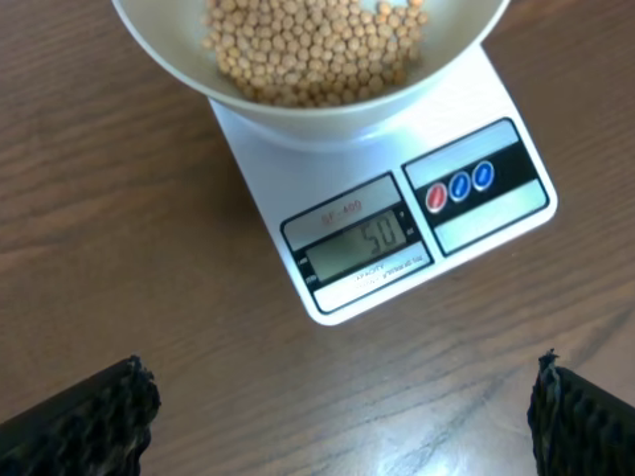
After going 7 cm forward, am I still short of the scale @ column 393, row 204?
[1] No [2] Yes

2

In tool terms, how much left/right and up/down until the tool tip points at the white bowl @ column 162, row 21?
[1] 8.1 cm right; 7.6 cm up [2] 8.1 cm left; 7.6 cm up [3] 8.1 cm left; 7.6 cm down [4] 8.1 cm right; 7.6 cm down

2

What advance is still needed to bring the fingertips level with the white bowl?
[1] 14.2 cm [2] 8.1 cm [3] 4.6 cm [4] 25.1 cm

1

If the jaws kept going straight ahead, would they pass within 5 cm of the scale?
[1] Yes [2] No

1

